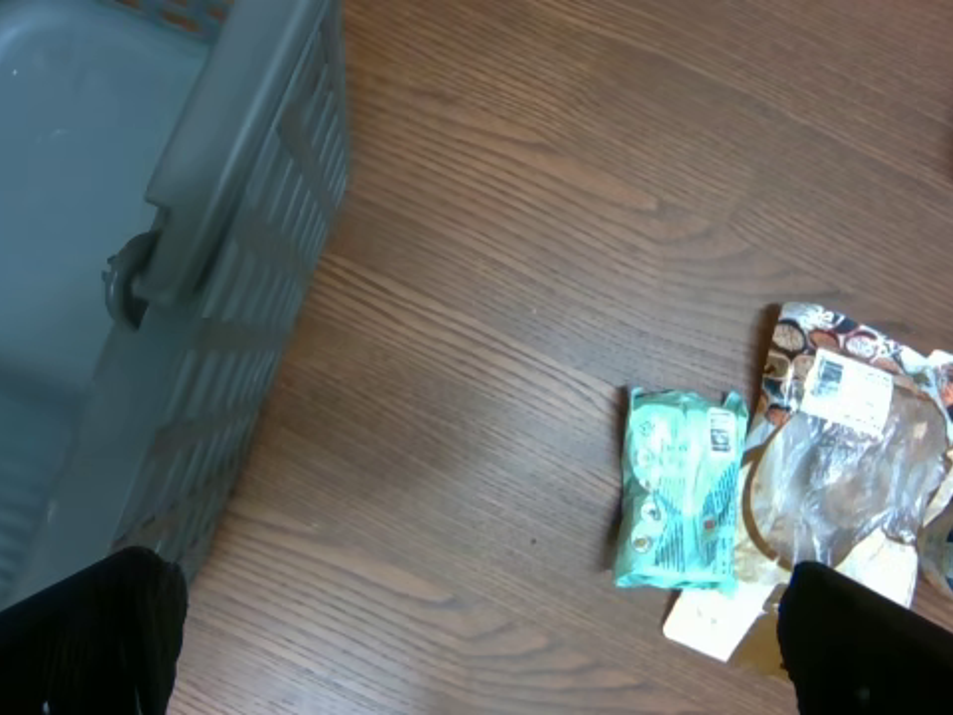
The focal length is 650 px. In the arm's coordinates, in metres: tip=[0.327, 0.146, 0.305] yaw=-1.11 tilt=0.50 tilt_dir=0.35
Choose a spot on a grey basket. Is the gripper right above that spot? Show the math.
Grey basket: pixel (18, 298)
Going straight down, the gripper lands at: (443, 432)
Offset right in the image ≈ -0.249 m
Offset up in the image ≈ 0.078 m
Image right, in the arm's axes = (cos(yaw), sin(yaw)) = (cos(-1.11), sin(-1.11)) = (0.445, -0.896)
Image up, in the arm's axes = (-sin(yaw), cos(yaw)) = (0.896, 0.445)
Move = offset right * image right + offset up * image up = -0.249 * (0.445, -0.896) + 0.078 * (0.896, 0.445) = (-0.041, 0.258) m
Goal = tip + move = (0.327, 0.146) + (-0.041, 0.258) = (0.286, 0.404) m
Length of the move = sqrt((-0.041)^2 + 0.258^2) = 0.261 m
Lined up (within 0.02 m)? 0.261 >= 0.02, so no
